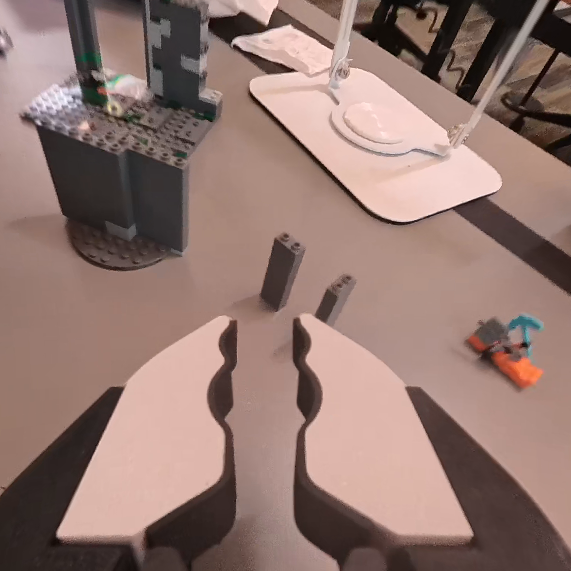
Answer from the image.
Which one is more distant from the lens: the surface at <213, 236> or the surface at <352, 437>?
Answer: the surface at <213, 236>
Quick one: depth of the surface at <35, 223>?
Answer: 0.246 meters
Which object has the greater depth, the surface at <146, 260> or the surface at <161, 474>?
Answer: the surface at <146, 260>
What's the as-the-crow-flies distance from the surface at <523, 434> to the surface at <161, 474>?
Answer: 0.227 meters
What depth does the camera see the surface at <523, 434> at?
Answer: 0.221 meters
What's the camera's distance to the surface at <143, 271>?
Answer: 0.239 meters
